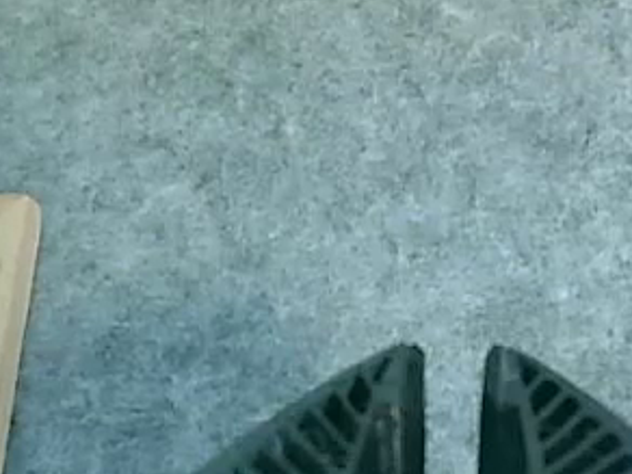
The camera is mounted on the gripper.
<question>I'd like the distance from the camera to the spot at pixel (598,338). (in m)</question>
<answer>0.201 metres</answer>
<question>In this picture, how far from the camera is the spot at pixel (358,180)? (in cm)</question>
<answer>22.2 centimetres</answer>
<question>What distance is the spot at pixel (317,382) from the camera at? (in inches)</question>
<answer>8.1 inches</answer>
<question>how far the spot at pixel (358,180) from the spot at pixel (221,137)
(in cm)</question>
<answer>3.4 centimetres</answer>
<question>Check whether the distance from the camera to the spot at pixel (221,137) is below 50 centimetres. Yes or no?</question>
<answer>yes</answer>
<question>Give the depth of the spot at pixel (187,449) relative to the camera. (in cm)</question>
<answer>20.5 centimetres</answer>
